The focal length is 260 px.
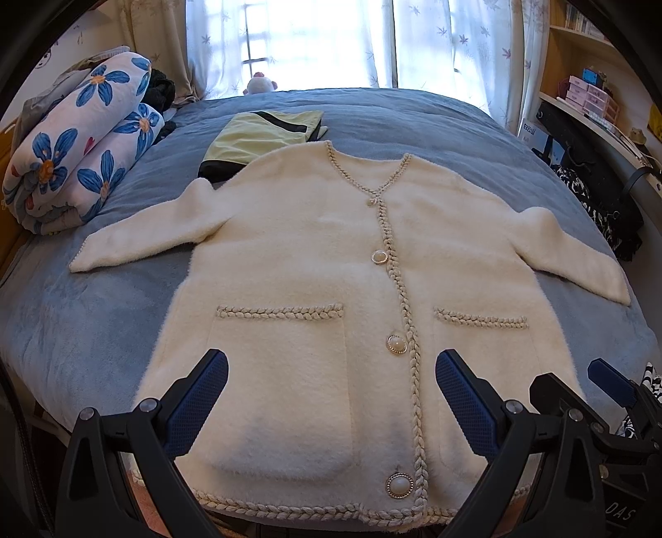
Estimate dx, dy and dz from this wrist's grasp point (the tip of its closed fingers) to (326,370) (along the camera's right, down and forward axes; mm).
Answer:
(-3, 48, 96)

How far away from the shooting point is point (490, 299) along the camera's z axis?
0.912 ft

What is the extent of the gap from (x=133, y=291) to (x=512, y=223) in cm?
64.5

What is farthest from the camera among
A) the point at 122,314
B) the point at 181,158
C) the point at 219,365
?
the point at 181,158

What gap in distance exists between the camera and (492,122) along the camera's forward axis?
785 millimetres

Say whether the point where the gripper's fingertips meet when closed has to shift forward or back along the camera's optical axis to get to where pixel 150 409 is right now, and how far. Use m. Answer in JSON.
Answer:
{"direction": "back", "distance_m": 0.070}

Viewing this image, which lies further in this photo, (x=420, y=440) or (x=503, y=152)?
(x=503, y=152)

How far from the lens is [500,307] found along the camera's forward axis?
269 millimetres

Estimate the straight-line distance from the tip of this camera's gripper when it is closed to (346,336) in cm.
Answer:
11.9

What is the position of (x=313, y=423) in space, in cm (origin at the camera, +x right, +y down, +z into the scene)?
(-1.4, 12.0, 19.2)

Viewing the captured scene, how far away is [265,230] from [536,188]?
68.6 centimetres

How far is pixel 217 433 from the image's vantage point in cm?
18.0

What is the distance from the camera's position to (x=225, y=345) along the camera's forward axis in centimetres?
24.6

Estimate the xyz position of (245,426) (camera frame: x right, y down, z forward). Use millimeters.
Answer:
(-73, 126, 187)

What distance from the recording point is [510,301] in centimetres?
27.6

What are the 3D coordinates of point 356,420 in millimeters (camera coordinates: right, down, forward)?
(22, 117, 191)

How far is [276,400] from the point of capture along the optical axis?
8.10 inches

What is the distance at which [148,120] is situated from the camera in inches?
24.26

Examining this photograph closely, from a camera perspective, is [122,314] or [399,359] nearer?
[399,359]

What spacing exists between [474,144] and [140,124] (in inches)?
43.83

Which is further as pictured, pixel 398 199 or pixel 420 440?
pixel 398 199

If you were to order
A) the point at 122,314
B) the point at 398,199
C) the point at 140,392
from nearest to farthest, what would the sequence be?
1. the point at 140,392
2. the point at 122,314
3. the point at 398,199

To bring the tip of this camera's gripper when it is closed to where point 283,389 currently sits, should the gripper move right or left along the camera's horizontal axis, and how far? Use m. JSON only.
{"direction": "left", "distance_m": 0.042}

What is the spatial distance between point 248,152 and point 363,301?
0.439 meters

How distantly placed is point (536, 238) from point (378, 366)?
378 millimetres

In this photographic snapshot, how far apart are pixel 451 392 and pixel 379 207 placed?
1.137ft

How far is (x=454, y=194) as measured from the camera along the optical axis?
42.5cm
